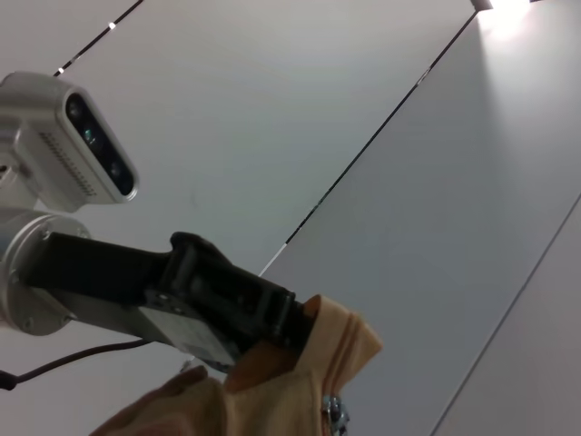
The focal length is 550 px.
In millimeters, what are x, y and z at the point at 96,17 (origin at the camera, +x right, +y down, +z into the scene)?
(-256, -258, 712)

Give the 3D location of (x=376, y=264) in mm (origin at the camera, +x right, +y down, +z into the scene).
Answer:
(107, 61, 737)

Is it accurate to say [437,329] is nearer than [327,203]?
Yes

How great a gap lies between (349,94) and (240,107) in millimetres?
211

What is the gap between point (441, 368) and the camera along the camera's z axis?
1.879ft

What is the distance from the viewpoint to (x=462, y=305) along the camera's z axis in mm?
611

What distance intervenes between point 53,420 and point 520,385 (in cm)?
60.9

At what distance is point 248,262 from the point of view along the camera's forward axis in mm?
893

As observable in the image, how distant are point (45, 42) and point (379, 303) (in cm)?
52.5

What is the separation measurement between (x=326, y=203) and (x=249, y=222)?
12.9cm

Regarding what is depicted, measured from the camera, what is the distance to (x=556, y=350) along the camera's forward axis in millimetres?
519

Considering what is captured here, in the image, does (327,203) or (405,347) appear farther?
(327,203)

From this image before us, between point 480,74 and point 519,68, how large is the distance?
0.059 m

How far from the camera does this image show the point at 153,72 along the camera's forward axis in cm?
76.4

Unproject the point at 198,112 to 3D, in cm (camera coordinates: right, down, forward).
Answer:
(-14.4, -15.7, 80.7)

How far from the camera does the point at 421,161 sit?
0.825 m

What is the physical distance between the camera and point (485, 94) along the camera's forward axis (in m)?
0.849

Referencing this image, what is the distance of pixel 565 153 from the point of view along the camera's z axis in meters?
0.679

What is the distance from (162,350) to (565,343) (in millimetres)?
562

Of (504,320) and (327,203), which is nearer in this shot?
(504,320)

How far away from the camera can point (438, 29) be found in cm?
103.0
